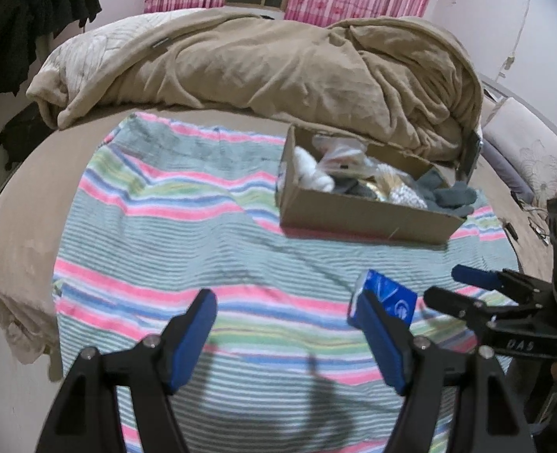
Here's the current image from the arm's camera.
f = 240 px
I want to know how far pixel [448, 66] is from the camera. 38.7 cm.
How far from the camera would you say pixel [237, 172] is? 33.5 cm.
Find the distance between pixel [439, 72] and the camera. 41.9 cm.
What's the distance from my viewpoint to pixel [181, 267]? 22.3 cm.
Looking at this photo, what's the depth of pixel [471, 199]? 25.9 cm.
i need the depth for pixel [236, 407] 11.9 cm.
